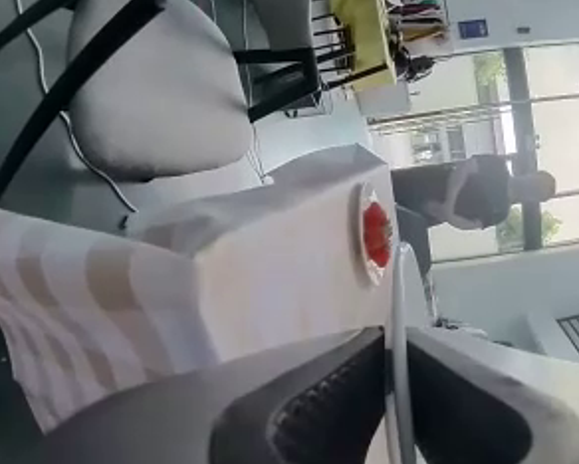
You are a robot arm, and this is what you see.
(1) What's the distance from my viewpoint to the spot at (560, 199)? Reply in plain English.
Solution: The range from the camera to the spot at (560, 199) is 3.33 m.
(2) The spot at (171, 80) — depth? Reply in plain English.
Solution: The range from the camera to the spot at (171, 80) is 0.48 m.
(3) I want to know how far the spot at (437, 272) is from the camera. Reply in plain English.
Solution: The distance from the camera to the spot at (437, 272) is 4.34 m.
